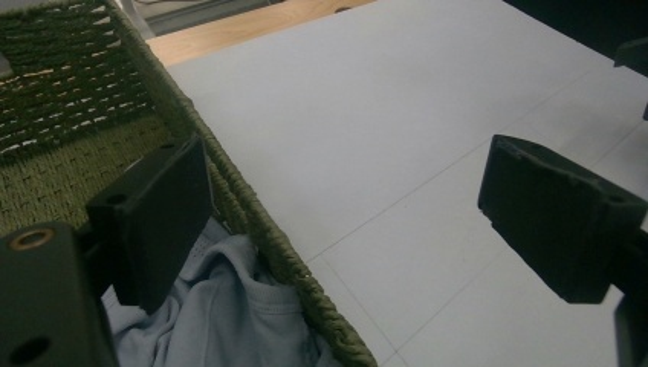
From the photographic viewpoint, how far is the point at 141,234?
0.221 feet

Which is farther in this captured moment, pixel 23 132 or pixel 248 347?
pixel 23 132

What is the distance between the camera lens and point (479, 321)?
257 millimetres

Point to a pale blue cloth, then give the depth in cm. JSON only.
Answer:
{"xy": [230, 314], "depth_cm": 20.6}

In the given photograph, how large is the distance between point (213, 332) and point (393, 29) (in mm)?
460

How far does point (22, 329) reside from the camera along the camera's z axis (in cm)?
4.5

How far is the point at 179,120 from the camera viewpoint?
23.6 cm

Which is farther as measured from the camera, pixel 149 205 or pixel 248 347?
pixel 248 347

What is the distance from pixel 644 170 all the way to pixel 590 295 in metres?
0.43

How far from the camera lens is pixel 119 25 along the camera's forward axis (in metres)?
0.26

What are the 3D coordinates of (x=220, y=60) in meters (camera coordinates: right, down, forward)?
(-0.128, -0.153, 0.411)

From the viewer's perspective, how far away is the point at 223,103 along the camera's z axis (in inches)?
14.49

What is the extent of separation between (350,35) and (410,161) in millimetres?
228

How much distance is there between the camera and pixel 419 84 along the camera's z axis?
42.0 centimetres

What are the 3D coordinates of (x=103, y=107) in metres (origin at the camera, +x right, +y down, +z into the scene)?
(-0.217, -0.075, 0.323)

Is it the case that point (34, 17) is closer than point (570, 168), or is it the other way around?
point (570, 168)

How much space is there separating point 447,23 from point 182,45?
0.39 meters

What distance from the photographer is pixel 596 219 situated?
0.06 meters
